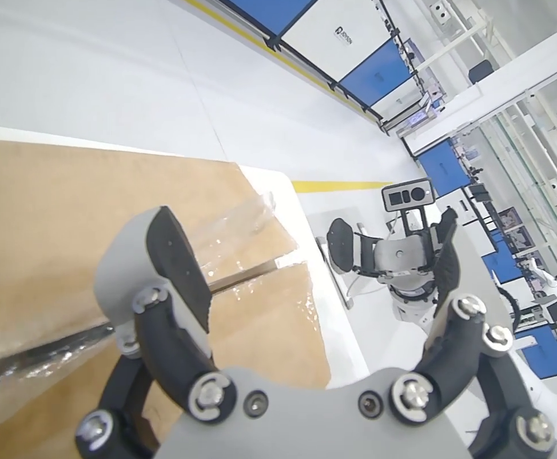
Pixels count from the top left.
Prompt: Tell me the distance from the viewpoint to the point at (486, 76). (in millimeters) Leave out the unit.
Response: 3980

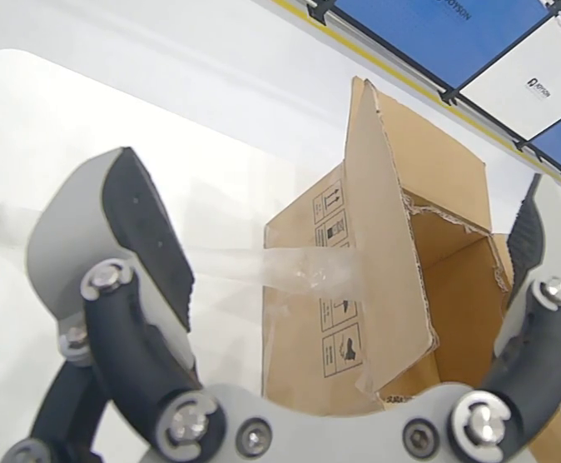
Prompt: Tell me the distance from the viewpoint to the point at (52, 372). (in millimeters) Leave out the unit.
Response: 352

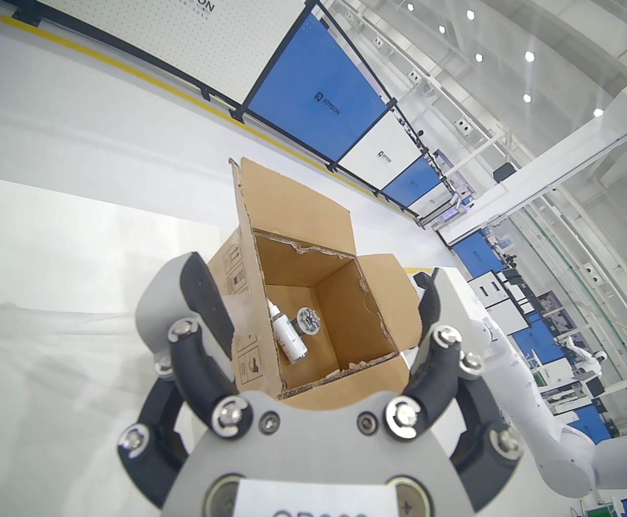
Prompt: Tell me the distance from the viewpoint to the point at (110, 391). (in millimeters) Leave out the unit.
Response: 266

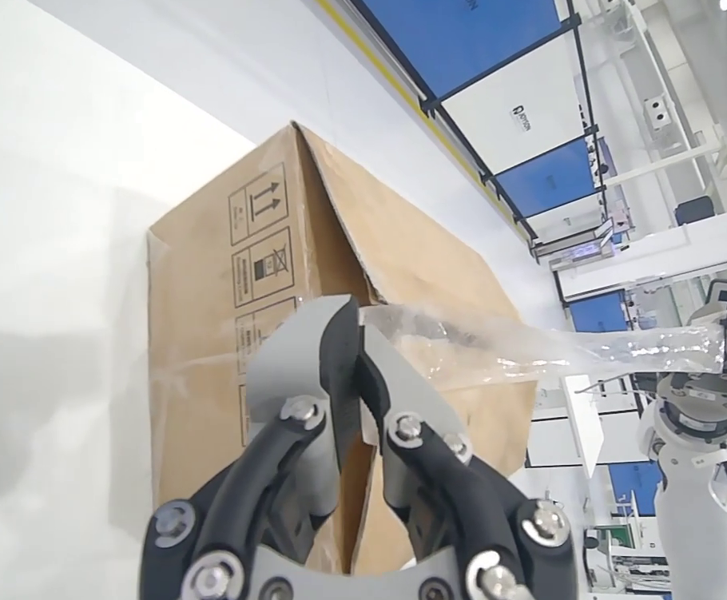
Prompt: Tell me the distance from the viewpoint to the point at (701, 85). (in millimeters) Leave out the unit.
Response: 4694

